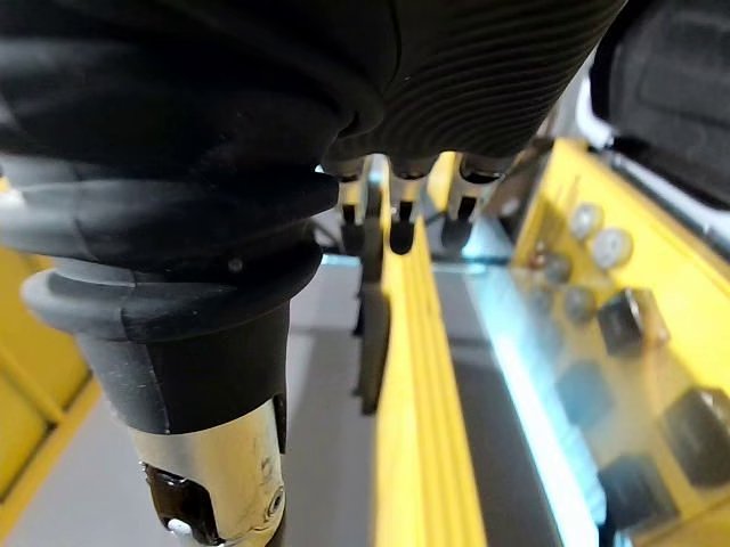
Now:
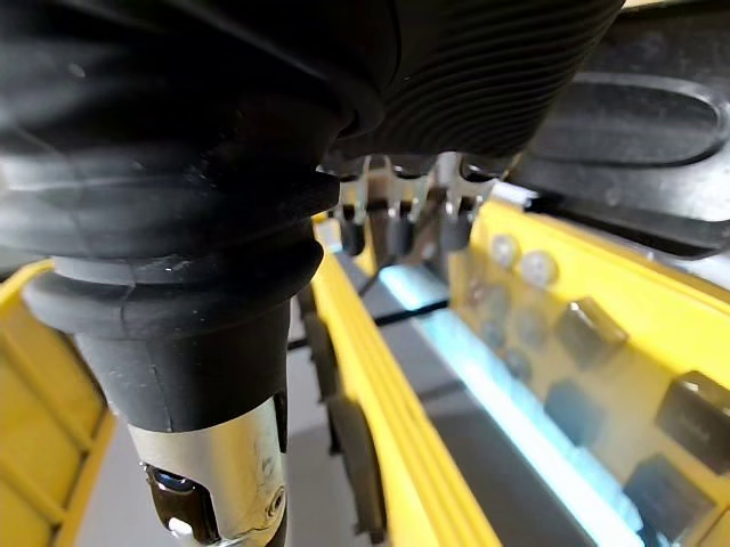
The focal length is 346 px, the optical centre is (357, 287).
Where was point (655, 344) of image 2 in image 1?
[692, 351]
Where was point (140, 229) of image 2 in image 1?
on the gripper
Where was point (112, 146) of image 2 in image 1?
on the gripper
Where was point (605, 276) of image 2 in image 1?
[675, 272]
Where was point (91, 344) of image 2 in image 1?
on the gripper
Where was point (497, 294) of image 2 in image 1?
[558, 265]
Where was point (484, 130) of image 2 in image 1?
on the gripper
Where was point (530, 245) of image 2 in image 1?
[615, 221]
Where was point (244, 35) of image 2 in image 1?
on the gripper
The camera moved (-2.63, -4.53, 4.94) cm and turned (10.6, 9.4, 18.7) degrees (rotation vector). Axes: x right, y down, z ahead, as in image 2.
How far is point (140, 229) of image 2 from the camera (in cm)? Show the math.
Same point in image 1: it moves with the camera, so can't triangulate
Estimated depth ≈ 5.1 cm
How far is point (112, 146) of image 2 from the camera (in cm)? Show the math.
Same point in image 1: it moves with the camera, so can't triangulate
Estimated depth ≈ 4.8 cm
